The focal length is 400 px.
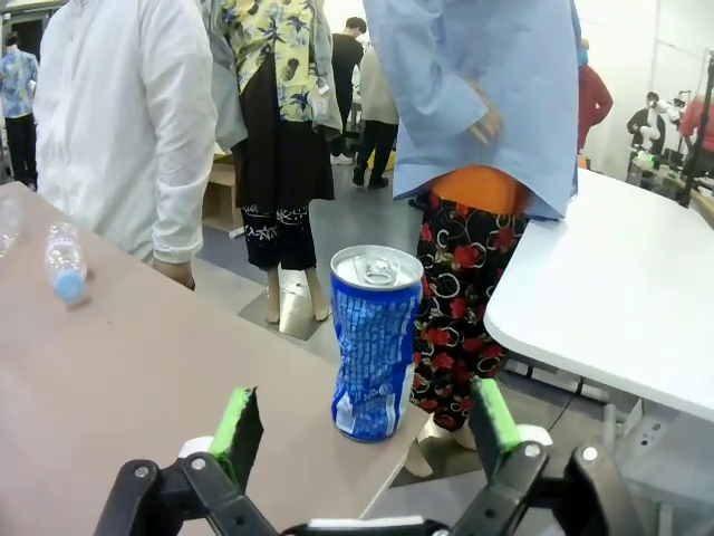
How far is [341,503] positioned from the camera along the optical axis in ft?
0.732

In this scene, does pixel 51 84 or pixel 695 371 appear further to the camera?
pixel 51 84

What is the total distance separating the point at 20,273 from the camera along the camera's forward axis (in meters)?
0.415

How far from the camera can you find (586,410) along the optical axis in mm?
1377

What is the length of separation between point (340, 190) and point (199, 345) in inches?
131.16

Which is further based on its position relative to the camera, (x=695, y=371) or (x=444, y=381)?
(x=444, y=381)

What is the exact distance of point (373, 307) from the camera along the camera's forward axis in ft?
0.675

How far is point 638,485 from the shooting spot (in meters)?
1.054

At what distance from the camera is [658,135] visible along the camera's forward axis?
3.711 meters

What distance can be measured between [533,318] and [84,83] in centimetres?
81.9

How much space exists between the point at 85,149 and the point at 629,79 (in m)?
6.510

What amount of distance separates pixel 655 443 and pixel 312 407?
512 millimetres

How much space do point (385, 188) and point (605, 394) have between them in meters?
2.747

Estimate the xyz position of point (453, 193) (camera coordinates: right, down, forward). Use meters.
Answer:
(0.174, -0.150, 0.707)

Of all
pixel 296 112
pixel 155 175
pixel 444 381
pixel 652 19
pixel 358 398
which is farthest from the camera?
pixel 652 19

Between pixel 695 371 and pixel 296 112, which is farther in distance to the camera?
pixel 296 112

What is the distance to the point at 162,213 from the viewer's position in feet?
2.185

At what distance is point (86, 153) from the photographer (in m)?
0.611

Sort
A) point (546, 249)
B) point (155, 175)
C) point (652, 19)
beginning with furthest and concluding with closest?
1. point (652, 19)
2. point (155, 175)
3. point (546, 249)

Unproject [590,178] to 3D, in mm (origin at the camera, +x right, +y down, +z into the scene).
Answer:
(730, -308, 1089)

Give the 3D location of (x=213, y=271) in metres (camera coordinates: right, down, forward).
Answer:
(-0.816, -0.026, 2.185)

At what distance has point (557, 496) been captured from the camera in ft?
0.285

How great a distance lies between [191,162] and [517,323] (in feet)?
1.882
